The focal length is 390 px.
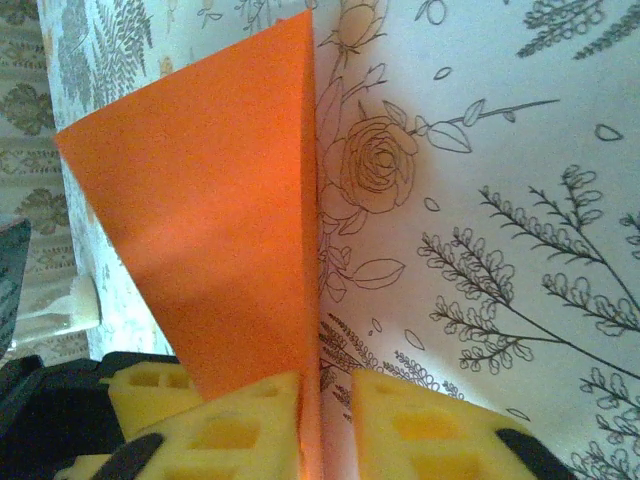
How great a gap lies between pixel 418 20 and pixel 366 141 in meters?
0.031

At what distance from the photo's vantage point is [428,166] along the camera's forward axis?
3.71 inches

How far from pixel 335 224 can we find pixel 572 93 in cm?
7.0

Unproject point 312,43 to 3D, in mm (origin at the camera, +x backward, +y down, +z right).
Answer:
(-116, -58, -3)

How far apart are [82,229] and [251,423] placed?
476 millimetres

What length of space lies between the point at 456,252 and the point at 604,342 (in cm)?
3.3

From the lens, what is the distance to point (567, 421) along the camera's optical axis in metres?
0.078

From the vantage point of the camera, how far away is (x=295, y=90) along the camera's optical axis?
0.360 ft

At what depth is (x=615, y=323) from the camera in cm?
7.0

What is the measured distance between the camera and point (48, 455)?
12.1cm

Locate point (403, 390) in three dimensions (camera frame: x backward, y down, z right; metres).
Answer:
(-0.078, 0.030, 0.016)

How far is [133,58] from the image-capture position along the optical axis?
24.1 centimetres

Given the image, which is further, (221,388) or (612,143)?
(221,388)

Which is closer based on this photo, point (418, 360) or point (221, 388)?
point (418, 360)

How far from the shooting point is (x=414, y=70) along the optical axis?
93 millimetres

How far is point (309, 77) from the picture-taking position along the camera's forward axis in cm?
11.3

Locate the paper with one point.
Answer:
(220, 200)

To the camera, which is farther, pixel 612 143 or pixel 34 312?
pixel 34 312
